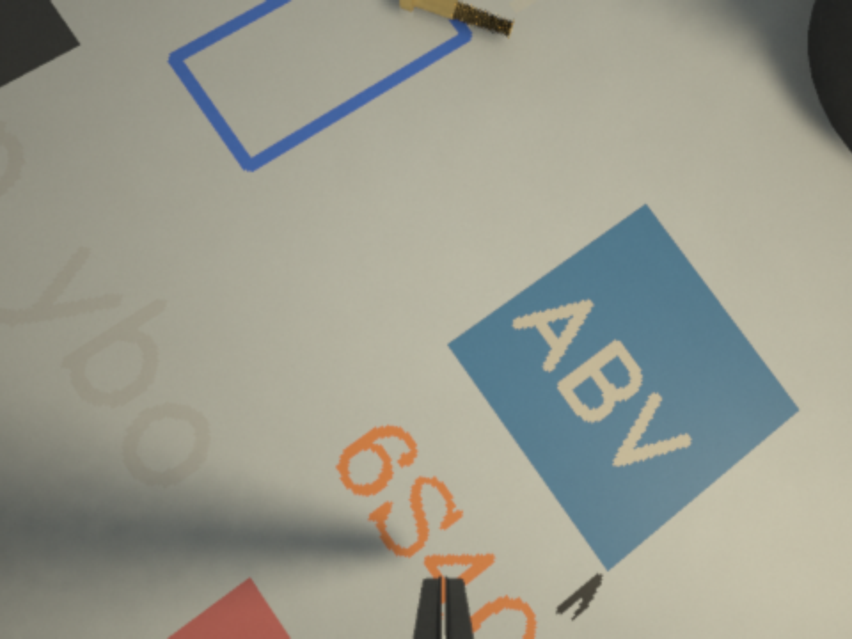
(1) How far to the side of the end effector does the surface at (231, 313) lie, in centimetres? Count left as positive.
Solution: 5.2
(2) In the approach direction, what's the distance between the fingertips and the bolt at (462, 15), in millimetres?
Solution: 52
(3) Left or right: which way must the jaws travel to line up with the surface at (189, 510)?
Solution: left
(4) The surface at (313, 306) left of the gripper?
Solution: yep
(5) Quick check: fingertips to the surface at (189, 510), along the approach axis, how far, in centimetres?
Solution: 1.1
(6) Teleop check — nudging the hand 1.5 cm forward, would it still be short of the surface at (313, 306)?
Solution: yep
